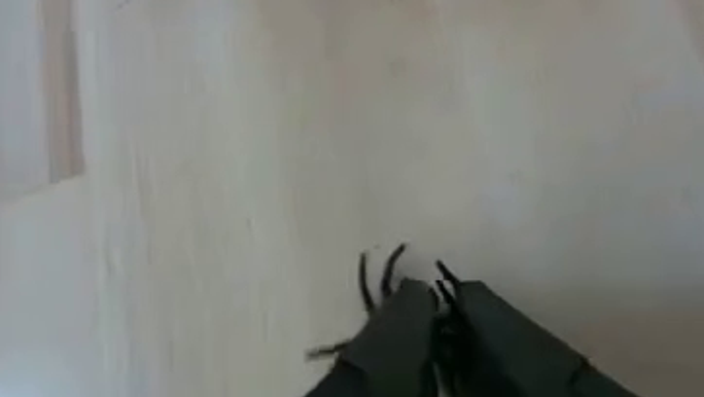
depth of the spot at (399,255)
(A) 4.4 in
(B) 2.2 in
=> (A)
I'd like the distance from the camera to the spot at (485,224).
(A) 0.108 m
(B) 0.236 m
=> (A)
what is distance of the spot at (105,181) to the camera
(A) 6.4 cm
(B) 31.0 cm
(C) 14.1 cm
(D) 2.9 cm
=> (C)
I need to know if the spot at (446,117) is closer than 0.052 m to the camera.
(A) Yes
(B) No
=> (B)
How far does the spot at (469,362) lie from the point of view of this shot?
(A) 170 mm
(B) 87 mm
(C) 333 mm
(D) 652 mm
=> (B)
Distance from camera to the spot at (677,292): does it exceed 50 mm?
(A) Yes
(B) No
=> (A)
